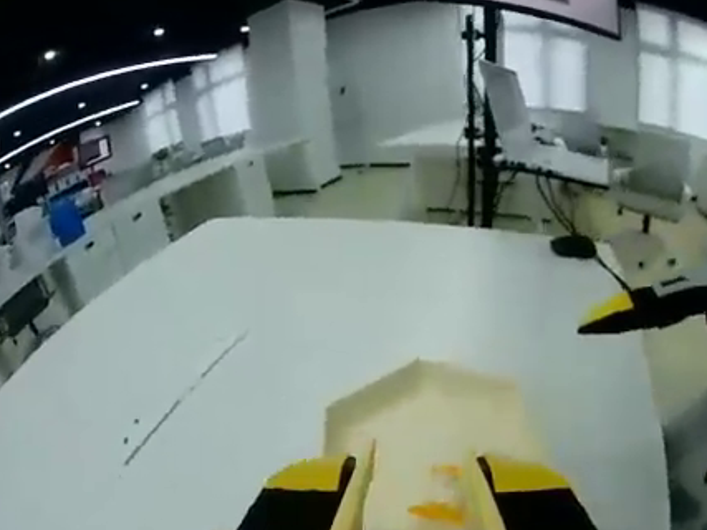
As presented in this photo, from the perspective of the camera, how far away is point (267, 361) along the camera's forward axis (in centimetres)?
45.8

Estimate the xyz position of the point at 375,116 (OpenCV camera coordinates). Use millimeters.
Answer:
(236, -2089, 4623)

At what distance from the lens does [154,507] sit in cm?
26.5

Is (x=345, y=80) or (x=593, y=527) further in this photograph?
(x=345, y=80)

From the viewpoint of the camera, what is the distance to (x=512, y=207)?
258.0cm

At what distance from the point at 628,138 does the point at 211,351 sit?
4474 millimetres

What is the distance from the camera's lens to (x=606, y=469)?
8.61 inches

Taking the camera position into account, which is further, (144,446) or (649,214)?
(649,214)

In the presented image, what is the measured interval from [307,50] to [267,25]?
67.9cm

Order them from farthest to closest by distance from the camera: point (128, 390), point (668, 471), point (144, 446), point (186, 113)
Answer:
point (186, 113) → point (128, 390) → point (144, 446) → point (668, 471)

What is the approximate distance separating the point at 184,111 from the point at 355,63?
10.355 feet

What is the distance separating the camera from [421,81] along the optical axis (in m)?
4.123

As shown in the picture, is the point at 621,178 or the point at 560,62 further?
the point at 560,62

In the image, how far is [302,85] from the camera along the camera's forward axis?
3.933 meters

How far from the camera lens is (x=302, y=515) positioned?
0.068 m

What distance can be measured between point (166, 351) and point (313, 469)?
1.736 ft

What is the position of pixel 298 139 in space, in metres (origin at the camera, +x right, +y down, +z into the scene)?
(-0.679, -1.478, 3.944)

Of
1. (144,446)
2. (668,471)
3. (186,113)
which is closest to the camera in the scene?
(668,471)

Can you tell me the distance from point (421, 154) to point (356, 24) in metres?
3.406

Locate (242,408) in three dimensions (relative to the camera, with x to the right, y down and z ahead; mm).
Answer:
(-141, 167, 386)

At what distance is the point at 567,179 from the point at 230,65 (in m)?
5.381

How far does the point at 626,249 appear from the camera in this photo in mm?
2009

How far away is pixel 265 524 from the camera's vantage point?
0.065 meters
